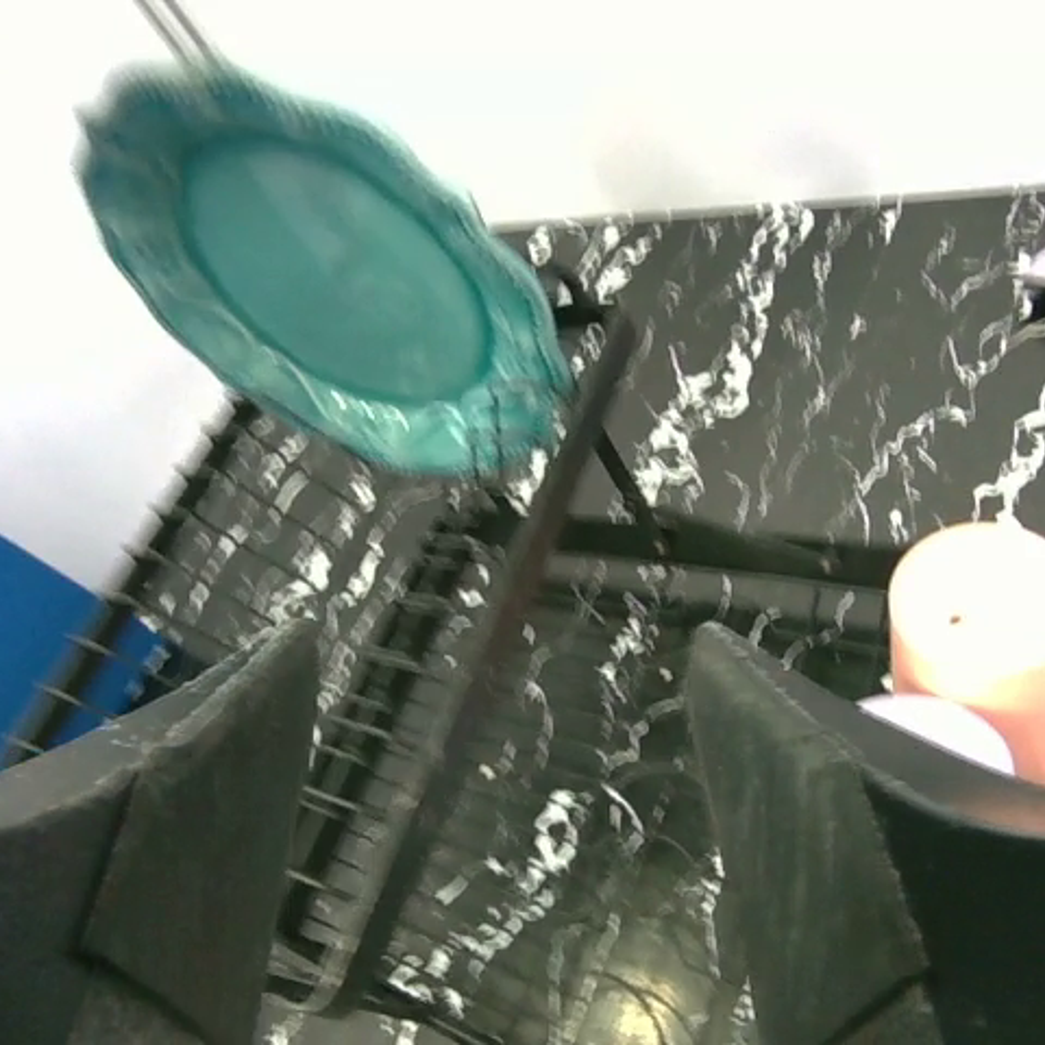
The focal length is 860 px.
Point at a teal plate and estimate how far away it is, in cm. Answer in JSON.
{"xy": [281, 234], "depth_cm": 32.5}
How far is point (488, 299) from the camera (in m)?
0.297
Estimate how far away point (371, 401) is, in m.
0.397
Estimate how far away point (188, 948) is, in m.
0.088
